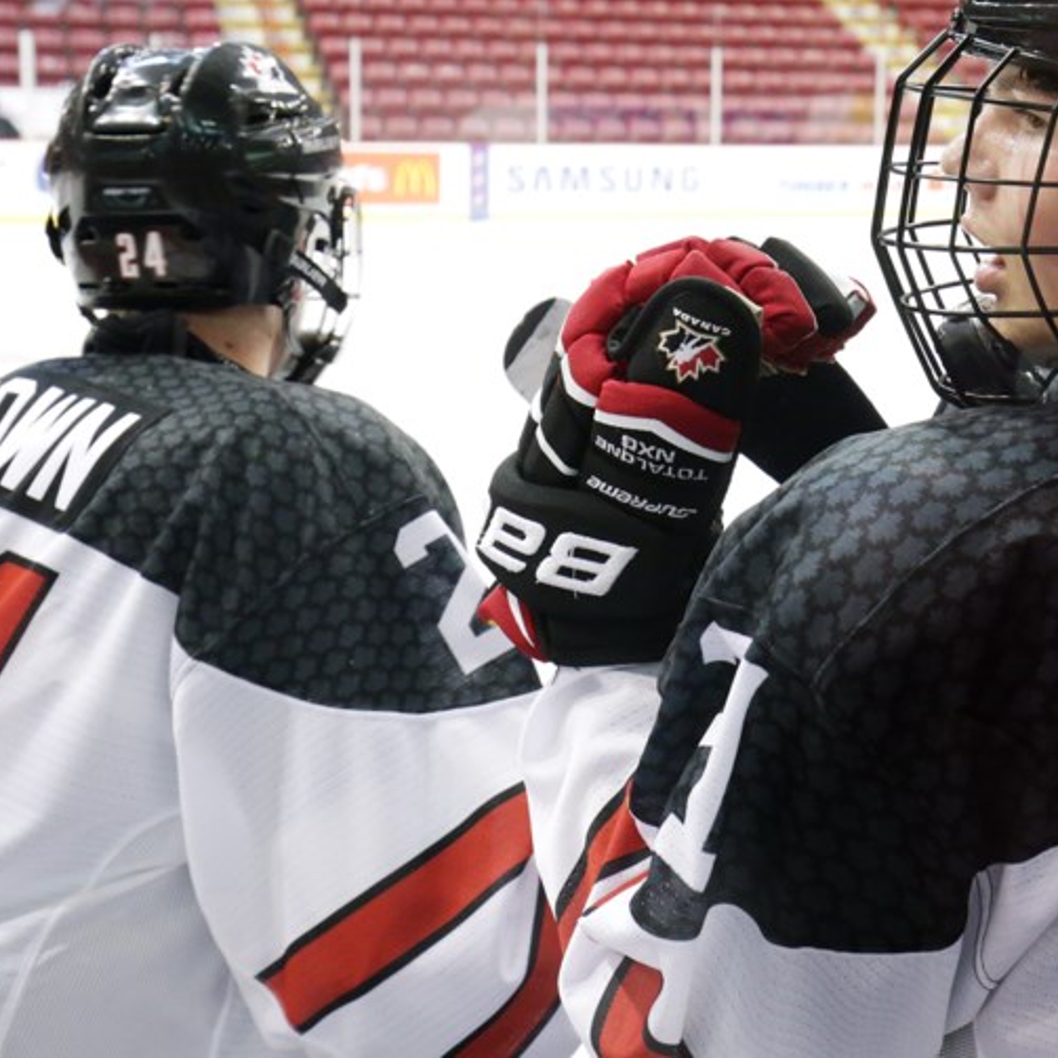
| the spot at x=407, y=815 z distance from camera (meters) | 1.55 |
| the red and black hockey glove at x=634, y=446 z distance from camera (meters) | 1.40 |
| viewer distance to the black wire face cage at x=953, y=249 (meters) | 1.41 |
